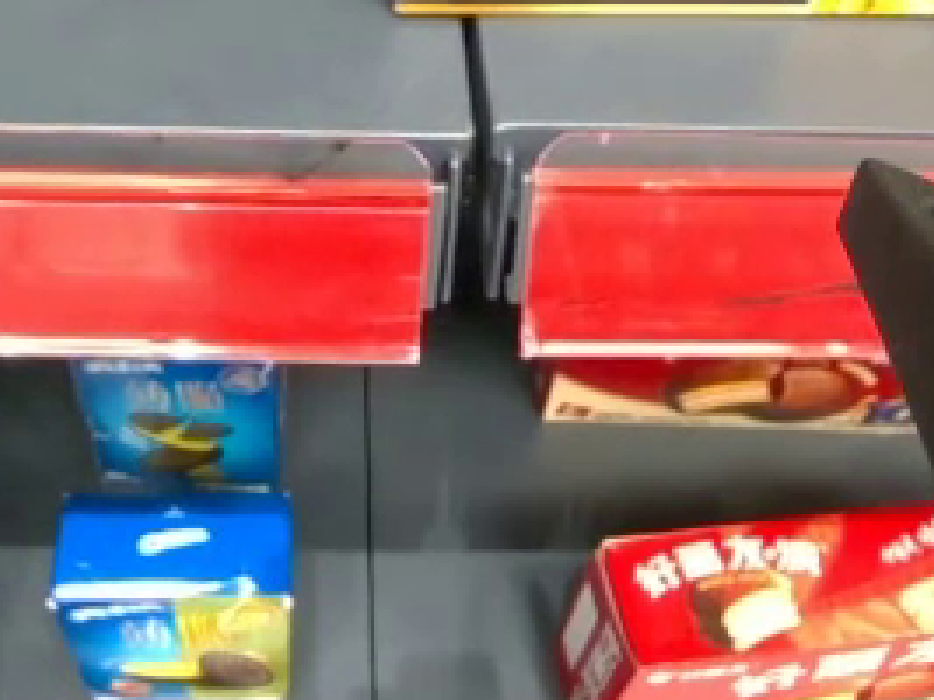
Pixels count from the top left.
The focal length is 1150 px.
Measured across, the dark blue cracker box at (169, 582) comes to 9.3 centimeters.
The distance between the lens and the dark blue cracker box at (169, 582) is 44.5 centimeters.
